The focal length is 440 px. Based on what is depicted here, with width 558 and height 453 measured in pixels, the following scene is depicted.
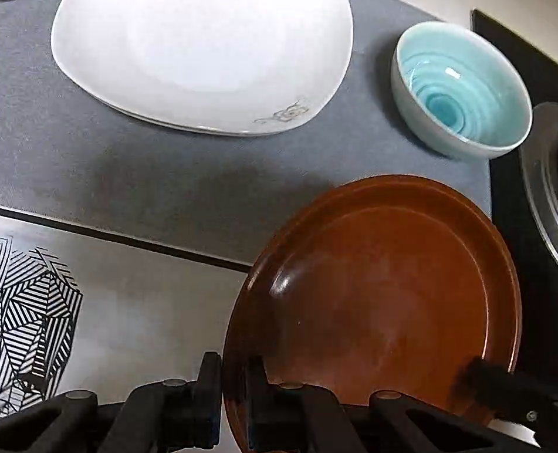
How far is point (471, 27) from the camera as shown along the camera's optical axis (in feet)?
1.295

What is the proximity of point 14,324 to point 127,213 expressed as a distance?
93 mm

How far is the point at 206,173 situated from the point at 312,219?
133 millimetres

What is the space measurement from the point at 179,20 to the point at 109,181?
0.137 metres

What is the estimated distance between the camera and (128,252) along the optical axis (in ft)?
0.795

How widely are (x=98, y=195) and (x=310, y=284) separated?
0.154 meters

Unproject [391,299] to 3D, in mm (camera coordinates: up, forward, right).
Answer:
(-29, 172, 45)

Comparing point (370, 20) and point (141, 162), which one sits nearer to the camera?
point (141, 162)

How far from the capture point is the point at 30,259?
22.5 cm

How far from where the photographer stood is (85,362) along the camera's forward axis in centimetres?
21.8

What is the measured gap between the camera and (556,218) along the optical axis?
1.110 ft

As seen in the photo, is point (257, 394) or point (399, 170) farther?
point (399, 170)

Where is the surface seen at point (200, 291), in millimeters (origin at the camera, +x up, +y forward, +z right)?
(-37, 247, -44)

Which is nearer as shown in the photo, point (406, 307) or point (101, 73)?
point (406, 307)

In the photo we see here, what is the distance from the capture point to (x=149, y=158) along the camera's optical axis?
0.264 m

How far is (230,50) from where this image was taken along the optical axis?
0.299 metres

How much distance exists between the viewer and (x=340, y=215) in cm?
16.1

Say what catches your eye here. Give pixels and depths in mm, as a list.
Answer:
- brown plate (380, 303): 170 mm
- grey mat (51, 151): 248 mm
- turquoise bowl (462, 98): 339 mm
